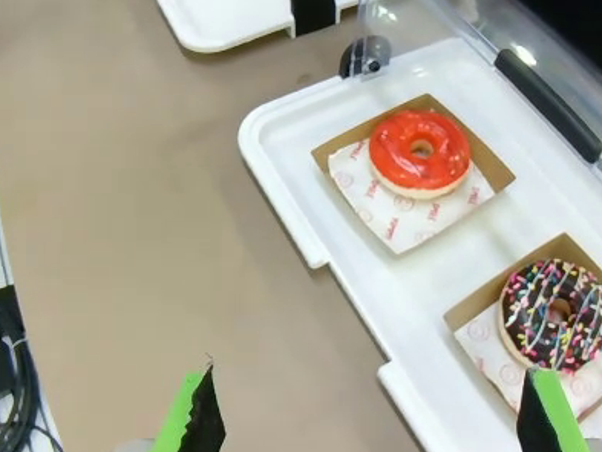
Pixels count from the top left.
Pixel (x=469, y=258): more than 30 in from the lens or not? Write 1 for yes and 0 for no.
0
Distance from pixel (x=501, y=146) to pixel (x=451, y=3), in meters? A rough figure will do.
That's roughly 0.20 m.
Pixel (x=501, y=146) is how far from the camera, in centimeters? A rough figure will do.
Close to 53 cm.
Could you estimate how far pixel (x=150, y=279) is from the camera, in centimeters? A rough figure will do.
Its depth is about 47 cm.
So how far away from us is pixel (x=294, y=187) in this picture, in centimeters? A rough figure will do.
Maybe 51 cm.
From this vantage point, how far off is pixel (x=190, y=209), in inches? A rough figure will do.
20 in from the camera.
